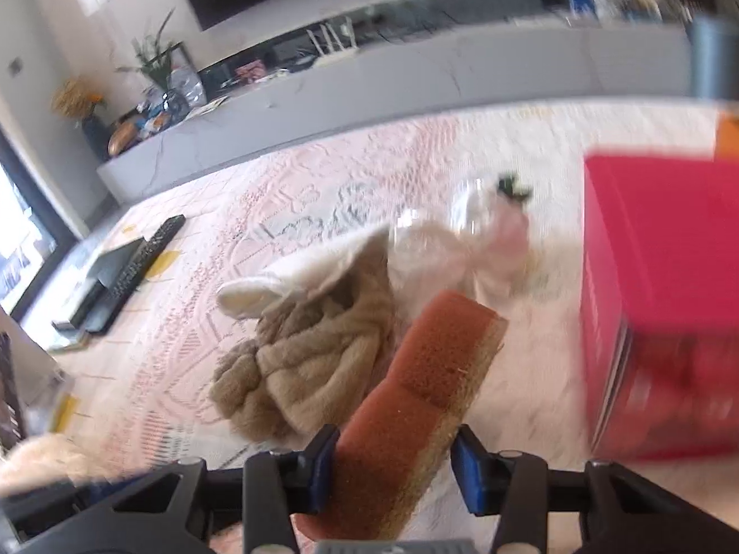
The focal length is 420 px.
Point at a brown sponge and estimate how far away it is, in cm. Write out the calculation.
Position in the image: (398, 436)
Opposite edges: (362, 403), (446, 449)
Span in the image = √((446 − 362)² + (449 − 403)²) = 96 px
True span ≈ 2.9 cm
Depth = focal length × true span / span in the image = 420 × 2.9 / 96 = 12.7 cm
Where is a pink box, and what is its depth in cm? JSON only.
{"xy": [715, 305], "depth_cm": 10.6}
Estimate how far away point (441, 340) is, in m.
0.133
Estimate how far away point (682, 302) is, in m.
0.111
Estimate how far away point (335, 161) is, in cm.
51.1
